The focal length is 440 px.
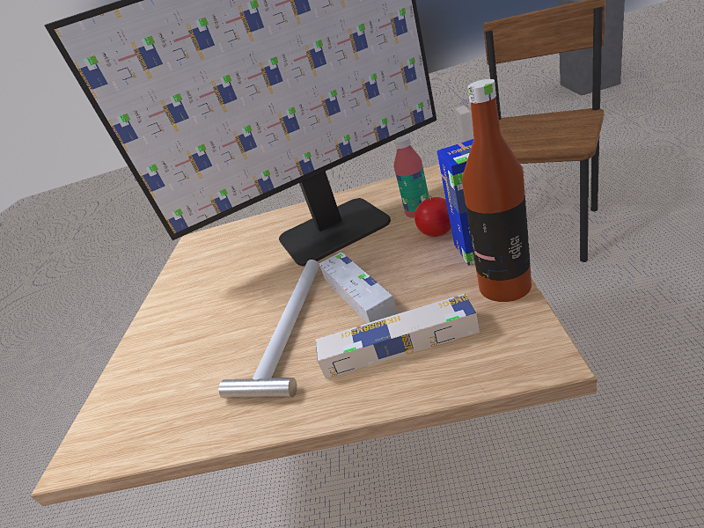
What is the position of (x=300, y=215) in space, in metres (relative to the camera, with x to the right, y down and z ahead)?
(-0.126, -0.119, 1.082)

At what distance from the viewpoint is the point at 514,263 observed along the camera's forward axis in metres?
0.60

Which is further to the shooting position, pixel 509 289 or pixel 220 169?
pixel 220 169

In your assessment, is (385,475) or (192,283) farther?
(385,475)

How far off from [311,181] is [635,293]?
126.2 cm

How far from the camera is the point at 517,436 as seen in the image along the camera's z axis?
1.23 metres

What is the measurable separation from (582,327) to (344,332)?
3.785ft

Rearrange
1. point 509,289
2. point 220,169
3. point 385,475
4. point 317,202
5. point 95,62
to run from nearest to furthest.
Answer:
point 509,289
point 95,62
point 220,169
point 317,202
point 385,475

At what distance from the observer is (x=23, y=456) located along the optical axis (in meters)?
1.73

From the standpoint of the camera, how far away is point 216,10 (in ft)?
2.32

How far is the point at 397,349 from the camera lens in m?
0.61

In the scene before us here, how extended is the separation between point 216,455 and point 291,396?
0.12 metres

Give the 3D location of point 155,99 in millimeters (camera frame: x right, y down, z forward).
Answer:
(-321, -268, 722)

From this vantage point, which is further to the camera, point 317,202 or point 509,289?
point 317,202

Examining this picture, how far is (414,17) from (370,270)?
0.49 metres

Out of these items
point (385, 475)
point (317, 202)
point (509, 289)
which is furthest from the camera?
point (385, 475)

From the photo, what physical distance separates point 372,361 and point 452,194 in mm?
283

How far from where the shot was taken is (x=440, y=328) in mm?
595

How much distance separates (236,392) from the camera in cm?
61.8

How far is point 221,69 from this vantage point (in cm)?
74.4

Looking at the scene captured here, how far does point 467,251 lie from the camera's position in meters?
0.72

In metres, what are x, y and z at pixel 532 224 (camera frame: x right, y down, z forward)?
(0.828, -0.179, 2.028)

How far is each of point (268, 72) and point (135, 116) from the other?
0.771 feet
